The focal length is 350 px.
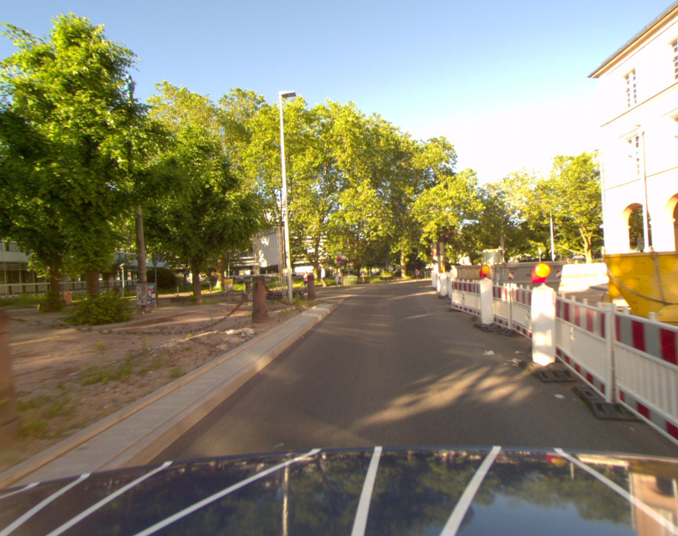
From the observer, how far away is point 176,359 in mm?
6118

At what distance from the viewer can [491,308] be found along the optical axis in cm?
789

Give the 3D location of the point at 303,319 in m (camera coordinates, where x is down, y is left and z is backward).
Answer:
(1.66, 1.06, -11.56)

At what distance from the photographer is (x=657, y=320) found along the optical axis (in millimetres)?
4459

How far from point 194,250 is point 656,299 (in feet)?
58.8

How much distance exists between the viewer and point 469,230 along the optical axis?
127 feet

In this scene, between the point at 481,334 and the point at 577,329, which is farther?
the point at 481,334

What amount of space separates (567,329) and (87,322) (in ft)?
43.5

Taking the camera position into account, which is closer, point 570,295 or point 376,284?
point 570,295

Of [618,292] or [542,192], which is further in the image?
[542,192]

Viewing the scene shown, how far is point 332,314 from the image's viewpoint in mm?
13491

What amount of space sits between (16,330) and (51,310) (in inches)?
277

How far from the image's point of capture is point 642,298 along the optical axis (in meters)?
4.61

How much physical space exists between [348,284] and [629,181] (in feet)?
76.9

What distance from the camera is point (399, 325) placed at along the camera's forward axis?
10.1 meters

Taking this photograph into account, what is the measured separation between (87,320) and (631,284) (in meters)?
14.3

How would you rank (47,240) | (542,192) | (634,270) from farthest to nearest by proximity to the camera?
(542,192) → (47,240) → (634,270)

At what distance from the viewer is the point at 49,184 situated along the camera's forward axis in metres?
10.9

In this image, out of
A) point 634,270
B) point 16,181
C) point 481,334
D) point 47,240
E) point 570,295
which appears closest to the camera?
point 634,270

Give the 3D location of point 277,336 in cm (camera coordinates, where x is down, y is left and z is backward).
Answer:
(165, 139, -859)

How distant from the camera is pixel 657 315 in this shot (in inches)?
175

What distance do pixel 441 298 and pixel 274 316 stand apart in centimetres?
822

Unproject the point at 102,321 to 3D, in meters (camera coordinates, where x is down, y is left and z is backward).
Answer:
(1.71, 7.41, -12.15)
